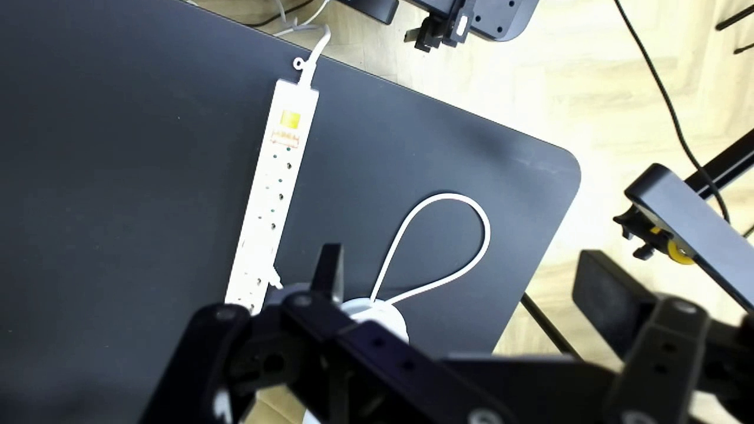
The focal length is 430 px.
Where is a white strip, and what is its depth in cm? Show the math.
Pixel: (265, 194)
Opposite edges: (256, 162), (298, 172)
Apparent size = sqrt((298 - 256)**2 + (172 - 162)**2) = 43 px
Real size ~ 5.2 cm
Depth = focal length * real size / apparent size = 430 * 5.2 / 43 = 52.0 cm
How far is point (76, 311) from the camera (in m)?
0.59
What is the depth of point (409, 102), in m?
0.56
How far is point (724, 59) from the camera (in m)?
1.44
